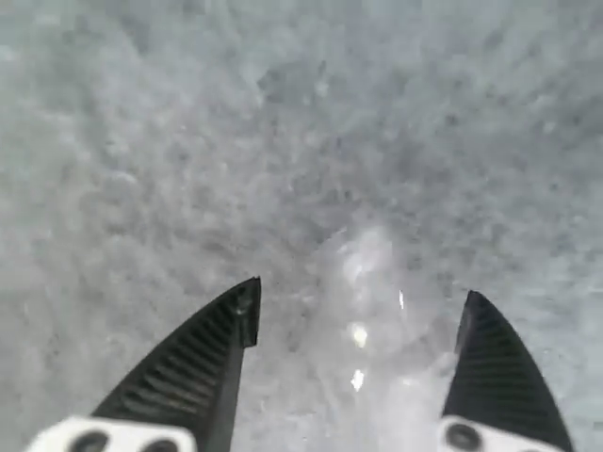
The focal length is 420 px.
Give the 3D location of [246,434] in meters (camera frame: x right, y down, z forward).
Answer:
(-0.025, 0.081, 0.166)

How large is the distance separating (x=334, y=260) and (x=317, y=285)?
11 millimetres

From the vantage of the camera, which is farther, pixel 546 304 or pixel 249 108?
pixel 546 304

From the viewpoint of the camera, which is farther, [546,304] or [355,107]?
[546,304]

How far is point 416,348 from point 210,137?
10.1 cm

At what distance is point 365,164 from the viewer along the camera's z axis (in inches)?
4.99

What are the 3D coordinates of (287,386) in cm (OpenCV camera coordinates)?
(-0.8, 5.9, 15.8)

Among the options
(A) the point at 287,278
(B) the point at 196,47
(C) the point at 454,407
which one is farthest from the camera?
(A) the point at 287,278

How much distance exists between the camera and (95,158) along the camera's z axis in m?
0.124

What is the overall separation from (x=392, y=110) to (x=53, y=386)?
0.499ft

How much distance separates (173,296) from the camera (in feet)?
0.466

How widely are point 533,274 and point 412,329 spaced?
0.144ft

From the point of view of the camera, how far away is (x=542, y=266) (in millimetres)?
140

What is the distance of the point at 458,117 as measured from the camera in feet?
0.400

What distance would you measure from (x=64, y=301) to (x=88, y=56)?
0.259 ft

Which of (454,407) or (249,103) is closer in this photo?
(454,407)

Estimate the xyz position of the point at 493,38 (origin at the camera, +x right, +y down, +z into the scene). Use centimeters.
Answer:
(4.9, -5.1, 11.4)

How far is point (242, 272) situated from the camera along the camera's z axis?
139 mm

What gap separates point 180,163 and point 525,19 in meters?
0.103

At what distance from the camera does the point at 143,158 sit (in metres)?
0.125

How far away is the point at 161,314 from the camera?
14.5cm

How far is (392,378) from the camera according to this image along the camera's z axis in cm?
15.7

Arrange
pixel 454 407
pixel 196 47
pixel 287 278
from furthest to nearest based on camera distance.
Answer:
pixel 287 278 → pixel 196 47 → pixel 454 407
